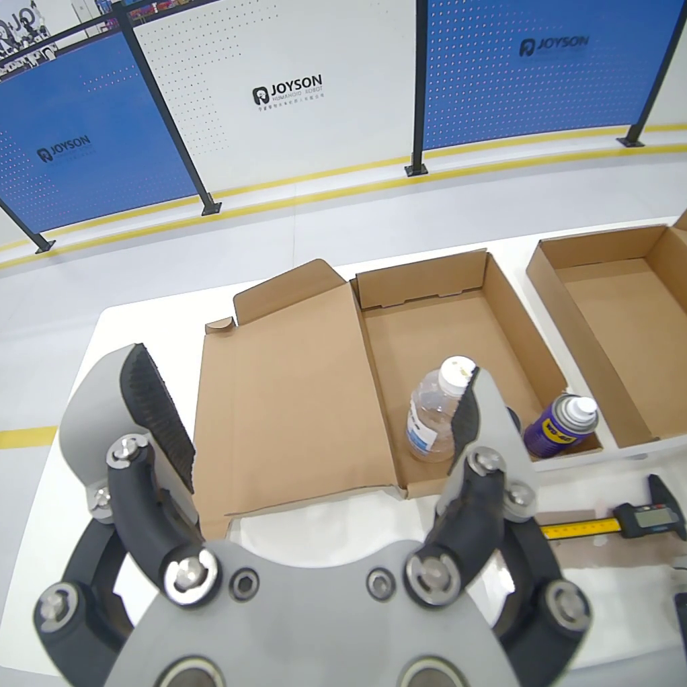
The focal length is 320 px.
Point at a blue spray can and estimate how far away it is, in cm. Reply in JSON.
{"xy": [558, 426], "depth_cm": 31.7}
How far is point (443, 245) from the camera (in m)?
1.764
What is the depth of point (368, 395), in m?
0.397
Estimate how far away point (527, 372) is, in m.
0.433
